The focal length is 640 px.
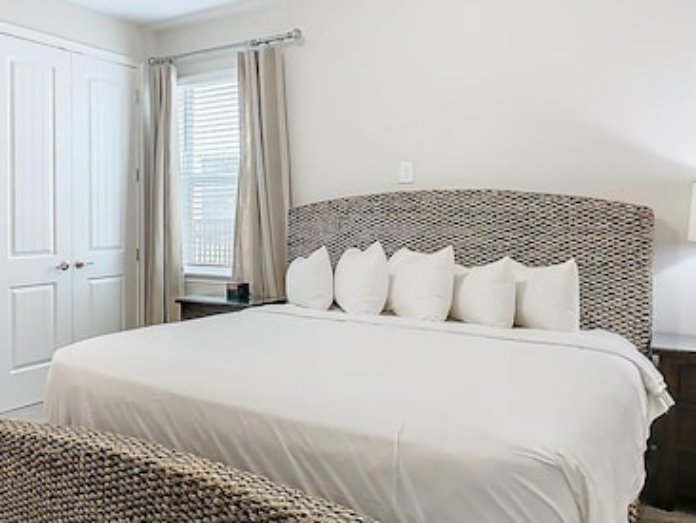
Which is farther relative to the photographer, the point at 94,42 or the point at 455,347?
the point at 94,42

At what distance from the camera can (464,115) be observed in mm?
3673

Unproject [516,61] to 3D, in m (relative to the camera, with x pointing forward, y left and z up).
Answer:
(3.53, -0.89, 1.08)

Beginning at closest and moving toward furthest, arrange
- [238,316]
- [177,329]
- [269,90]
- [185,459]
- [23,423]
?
[185,459] → [23,423] → [177,329] → [238,316] → [269,90]

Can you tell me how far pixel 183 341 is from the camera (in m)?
2.43

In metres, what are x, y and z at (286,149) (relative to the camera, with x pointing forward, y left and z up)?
(4.13, 0.41, 0.74)

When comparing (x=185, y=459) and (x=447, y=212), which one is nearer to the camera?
(x=185, y=459)

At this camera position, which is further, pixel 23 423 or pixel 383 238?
pixel 383 238

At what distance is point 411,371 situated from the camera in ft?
6.82

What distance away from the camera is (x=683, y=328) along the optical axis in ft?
10.6

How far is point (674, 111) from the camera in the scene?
3.21 m

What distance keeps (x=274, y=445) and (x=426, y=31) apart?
279cm

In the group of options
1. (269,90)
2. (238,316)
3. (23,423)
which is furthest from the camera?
(269,90)

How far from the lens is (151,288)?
4656mm

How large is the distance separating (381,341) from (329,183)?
1.72 m

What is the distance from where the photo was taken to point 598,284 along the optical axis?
318 cm

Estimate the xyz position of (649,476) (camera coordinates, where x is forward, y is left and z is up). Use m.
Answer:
(2.94, -1.24, -0.89)

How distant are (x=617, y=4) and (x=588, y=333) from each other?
1.64 m

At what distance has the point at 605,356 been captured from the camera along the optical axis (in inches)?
97.7

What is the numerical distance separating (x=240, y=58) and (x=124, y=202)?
1.39 m

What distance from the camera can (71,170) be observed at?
4.12 meters

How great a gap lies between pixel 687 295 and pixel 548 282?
2.26ft

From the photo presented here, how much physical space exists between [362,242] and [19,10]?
8.46 feet
